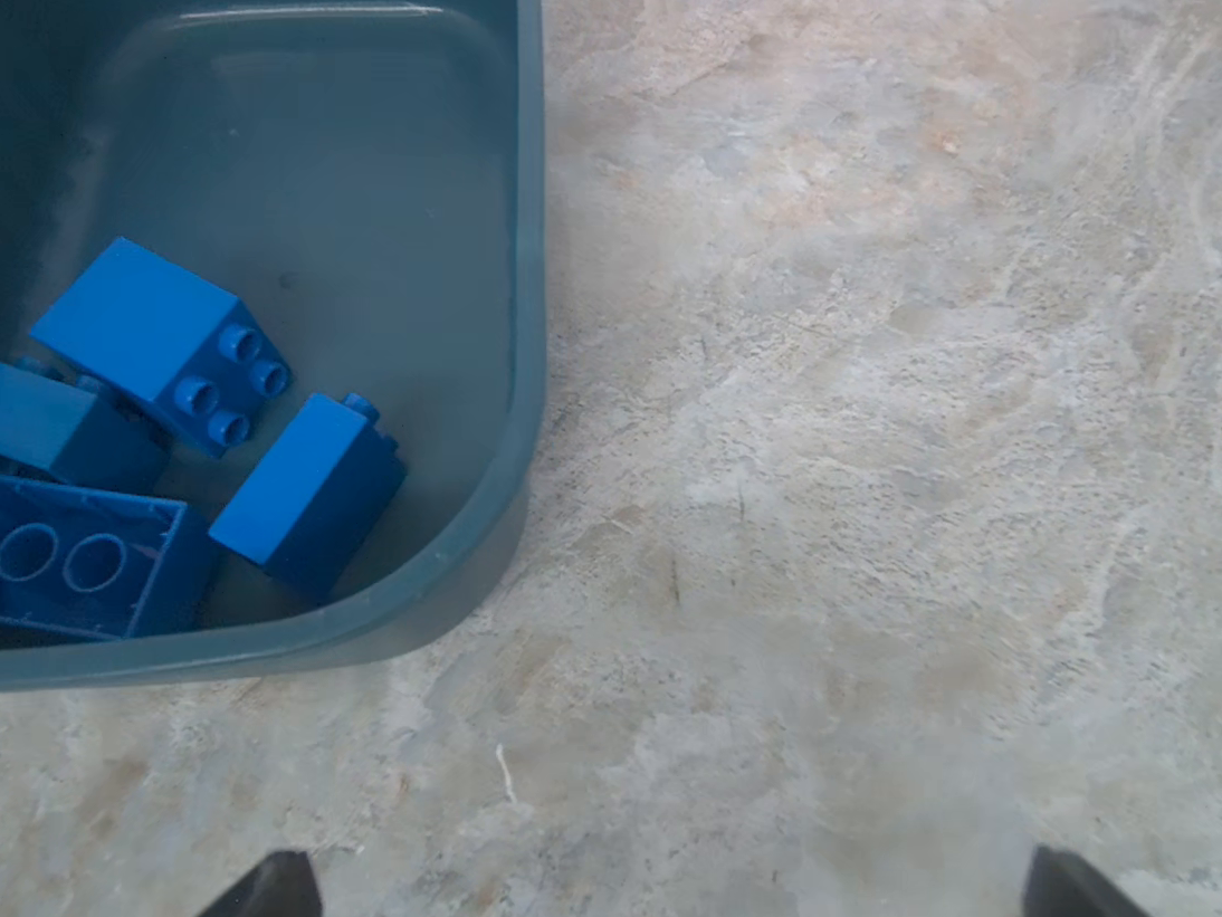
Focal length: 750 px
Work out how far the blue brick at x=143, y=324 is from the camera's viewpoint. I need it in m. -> 0.182 metres
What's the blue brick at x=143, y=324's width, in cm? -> 3.1 centimetres
